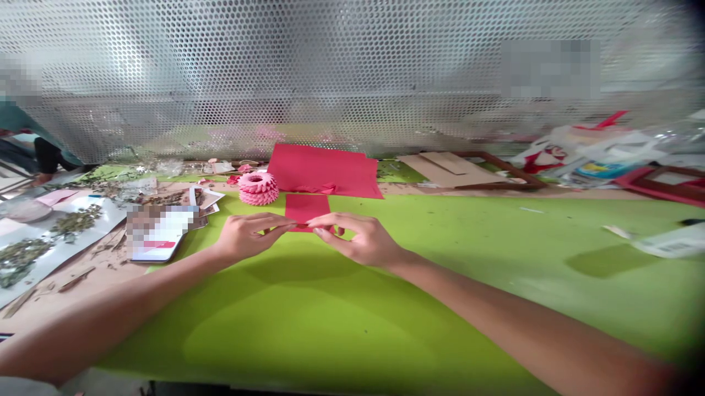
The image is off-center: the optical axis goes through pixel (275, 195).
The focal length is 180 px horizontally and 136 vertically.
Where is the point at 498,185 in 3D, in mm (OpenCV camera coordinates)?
(619, -36, 487)

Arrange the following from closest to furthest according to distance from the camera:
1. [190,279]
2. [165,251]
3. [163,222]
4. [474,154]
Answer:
[190,279]
[165,251]
[163,222]
[474,154]

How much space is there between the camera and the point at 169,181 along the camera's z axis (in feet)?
1.834

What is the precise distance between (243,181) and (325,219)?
24.1 centimetres

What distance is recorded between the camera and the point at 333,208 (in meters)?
0.424

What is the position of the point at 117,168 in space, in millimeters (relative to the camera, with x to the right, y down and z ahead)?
(-498, -112, 549)

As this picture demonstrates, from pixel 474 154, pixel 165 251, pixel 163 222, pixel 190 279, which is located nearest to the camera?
pixel 190 279

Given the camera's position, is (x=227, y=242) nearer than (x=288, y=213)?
Yes

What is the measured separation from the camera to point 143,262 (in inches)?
12.10

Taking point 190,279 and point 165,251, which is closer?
point 190,279

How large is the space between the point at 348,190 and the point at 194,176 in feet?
1.593

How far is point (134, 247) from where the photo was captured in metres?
0.325

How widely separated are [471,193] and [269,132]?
0.833 meters

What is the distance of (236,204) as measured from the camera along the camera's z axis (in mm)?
440

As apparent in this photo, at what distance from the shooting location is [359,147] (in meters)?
0.716

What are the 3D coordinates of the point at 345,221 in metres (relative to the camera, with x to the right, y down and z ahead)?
(0.094, 0.048, 0.238)

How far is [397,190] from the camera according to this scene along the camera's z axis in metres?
0.491

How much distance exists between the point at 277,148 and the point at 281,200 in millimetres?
251

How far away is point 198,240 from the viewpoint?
35.0cm

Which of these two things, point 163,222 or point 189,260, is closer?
point 189,260

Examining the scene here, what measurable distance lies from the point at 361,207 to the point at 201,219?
0.376m

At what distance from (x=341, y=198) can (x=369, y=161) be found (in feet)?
0.736

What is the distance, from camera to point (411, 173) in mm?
555
